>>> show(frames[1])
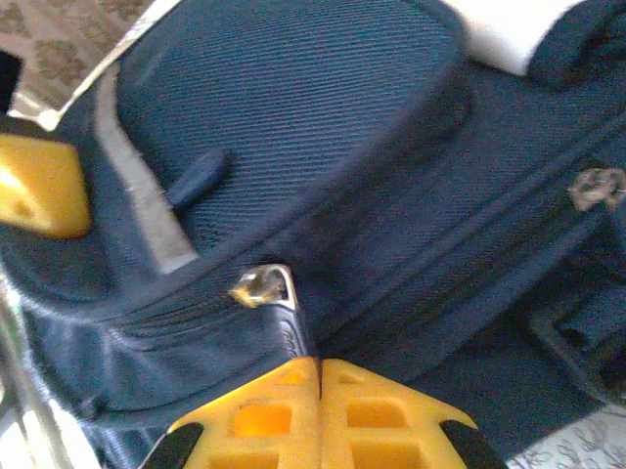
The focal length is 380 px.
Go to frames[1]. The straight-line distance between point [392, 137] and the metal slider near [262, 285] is 5 centimetres.
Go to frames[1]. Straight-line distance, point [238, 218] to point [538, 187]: 8 centimetres.
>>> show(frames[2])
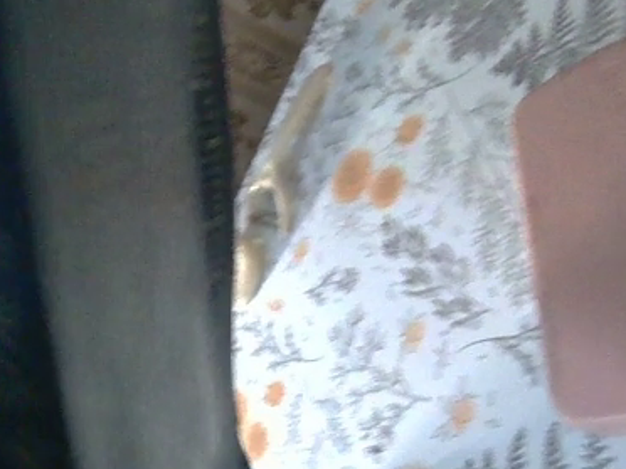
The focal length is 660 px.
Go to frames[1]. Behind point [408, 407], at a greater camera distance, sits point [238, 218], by 3 centimetres.
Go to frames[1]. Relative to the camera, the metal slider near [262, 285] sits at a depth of 9 centimetres.
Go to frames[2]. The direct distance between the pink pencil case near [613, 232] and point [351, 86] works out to 27 centimetres.
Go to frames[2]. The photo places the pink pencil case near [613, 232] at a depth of 27 centimetres.
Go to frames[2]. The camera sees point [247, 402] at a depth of 49 centimetres.
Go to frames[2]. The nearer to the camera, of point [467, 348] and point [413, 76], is point [467, 348].
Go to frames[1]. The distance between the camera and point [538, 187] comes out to 10 centimetres.
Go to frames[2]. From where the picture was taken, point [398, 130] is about 44 centimetres away.
